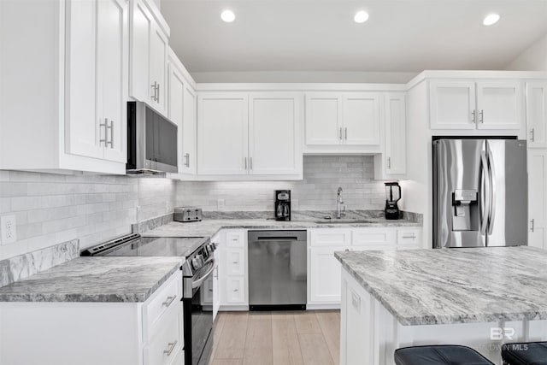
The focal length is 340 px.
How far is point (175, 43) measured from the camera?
3.55 m

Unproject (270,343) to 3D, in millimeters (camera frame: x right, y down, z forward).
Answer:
(-25, 1331, 2801)

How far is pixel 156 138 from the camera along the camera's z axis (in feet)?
6.73

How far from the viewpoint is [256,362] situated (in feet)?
8.23

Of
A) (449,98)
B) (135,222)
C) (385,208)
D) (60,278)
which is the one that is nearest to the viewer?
(60,278)

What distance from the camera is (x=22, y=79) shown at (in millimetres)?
1283

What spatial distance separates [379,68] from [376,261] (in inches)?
119

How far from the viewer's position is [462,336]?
1.40 m

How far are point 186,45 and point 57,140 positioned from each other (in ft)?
8.67

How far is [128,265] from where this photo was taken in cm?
171

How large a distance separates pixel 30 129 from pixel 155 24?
1315mm

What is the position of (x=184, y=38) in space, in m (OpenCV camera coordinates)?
(-0.92, -1.48, 3.48)

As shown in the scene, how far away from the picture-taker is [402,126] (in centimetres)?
374

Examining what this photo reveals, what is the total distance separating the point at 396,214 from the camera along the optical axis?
3.85 meters

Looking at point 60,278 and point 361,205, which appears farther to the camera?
point 361,205

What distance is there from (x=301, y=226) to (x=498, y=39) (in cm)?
295

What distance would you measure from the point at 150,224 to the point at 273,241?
46.6 inches

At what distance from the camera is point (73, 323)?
1.30 m

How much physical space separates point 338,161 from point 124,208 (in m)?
2.48

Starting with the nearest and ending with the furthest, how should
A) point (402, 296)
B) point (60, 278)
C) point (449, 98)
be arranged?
point (402, 296)
point (60, 278)
point (449, 98)

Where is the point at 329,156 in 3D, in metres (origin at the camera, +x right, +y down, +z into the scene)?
(0.67, -0.31, 4.07)

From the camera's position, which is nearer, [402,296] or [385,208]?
[402,296]

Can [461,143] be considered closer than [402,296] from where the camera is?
No
